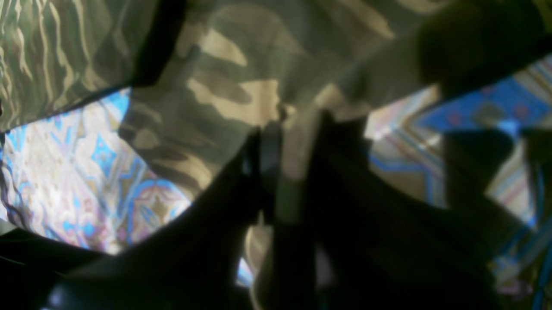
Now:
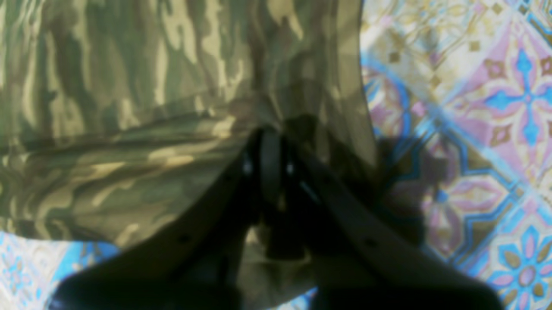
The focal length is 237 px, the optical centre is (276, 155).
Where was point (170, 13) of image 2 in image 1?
out of view
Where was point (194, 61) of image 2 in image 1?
out of view
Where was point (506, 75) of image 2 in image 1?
out of view
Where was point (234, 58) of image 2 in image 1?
out of view
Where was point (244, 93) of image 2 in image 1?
out of view
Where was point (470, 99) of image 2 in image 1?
out of view
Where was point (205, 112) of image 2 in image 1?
out of view
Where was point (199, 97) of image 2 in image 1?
out of view
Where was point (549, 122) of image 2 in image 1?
out of view
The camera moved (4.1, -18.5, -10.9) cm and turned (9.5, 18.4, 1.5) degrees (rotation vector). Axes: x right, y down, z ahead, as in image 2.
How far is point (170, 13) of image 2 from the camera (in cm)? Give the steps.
Match in image 1: out of view, so can't triangulate
Depth by eye ≈ 18.5 cm
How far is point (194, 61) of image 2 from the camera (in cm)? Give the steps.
Match in image 1: out of view, so can't triangulate
Depth by eye ≈ 18.8 cm
